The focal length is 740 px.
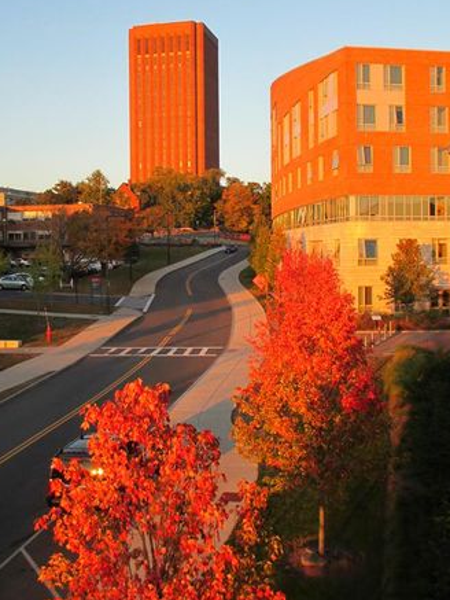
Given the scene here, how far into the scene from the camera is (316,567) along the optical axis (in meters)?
14.6

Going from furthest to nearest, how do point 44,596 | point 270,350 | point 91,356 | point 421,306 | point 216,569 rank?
1. point 421,306
2. point 91,356
3. point 270,350
4. point 44,596
5. point 216,569

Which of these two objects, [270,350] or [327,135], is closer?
[270,350]

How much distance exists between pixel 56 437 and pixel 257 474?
730 centimetres

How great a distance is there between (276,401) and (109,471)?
25.4 ft

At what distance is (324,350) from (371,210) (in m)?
39.0

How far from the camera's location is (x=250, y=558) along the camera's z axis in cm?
774

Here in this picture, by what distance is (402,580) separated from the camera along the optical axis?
42.6 ft

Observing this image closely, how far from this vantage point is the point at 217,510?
7.46m

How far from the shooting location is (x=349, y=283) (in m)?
52.2

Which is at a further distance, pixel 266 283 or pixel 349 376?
pixel 266 283

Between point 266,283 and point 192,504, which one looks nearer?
point 192,504

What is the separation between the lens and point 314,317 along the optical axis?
16863mm

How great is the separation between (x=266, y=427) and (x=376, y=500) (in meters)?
5.09

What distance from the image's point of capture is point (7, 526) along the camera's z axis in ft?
53.8

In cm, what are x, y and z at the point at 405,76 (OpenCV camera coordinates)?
(1299, -1610, 5272)

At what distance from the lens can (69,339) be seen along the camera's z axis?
147 feet

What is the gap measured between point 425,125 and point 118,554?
50.8 metres

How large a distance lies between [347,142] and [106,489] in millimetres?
48360

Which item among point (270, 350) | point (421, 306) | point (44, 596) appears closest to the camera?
point (44, 596)

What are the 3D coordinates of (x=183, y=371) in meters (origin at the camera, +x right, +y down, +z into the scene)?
(-1.97, 3.34, 34.96)

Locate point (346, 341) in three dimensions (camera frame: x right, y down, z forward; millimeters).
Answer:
(2517, 848, 15435)

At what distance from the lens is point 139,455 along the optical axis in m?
7.58
